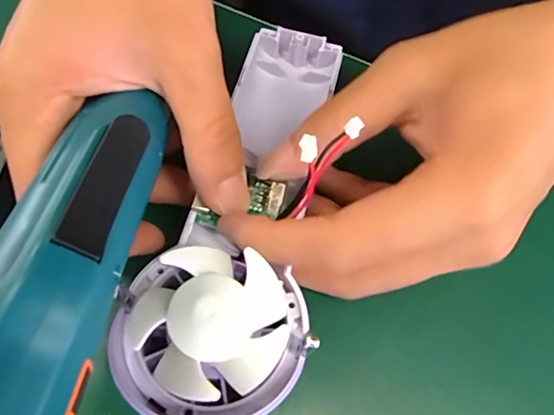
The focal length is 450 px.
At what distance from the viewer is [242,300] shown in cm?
14.2

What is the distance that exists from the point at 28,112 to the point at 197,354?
3.61 inches

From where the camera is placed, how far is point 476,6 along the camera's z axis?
245mm

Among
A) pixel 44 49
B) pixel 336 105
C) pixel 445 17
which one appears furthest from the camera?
pixel 445 17

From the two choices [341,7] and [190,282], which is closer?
[190,282]

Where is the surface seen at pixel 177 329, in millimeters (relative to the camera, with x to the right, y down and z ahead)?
(-30, 37, 135)

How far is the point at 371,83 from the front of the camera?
16.0cm

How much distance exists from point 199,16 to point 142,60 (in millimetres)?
25

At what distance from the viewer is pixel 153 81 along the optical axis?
15.5cm

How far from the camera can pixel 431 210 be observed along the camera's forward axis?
133mm

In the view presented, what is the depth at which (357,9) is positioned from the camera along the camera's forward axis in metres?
0.27

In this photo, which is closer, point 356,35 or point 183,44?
point 183,44

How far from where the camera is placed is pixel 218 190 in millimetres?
163

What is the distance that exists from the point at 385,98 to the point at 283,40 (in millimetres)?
85

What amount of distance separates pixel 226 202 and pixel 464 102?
8.5 centimetres

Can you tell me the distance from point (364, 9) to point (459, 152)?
0.541 feet

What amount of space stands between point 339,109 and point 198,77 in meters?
0.05

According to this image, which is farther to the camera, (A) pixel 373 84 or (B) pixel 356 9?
(B) pixel 356 9

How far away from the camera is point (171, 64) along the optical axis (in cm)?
14.8

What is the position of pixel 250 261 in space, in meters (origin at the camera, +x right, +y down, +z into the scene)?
(-0.008, 0.017, 0.145)

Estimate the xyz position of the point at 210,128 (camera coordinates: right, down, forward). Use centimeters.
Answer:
(-2.3, -2.7, 15.4)

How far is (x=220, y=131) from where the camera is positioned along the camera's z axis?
156 millimetres

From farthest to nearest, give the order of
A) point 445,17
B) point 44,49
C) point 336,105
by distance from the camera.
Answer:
point 445,17 → point 336,105 → point 44,49
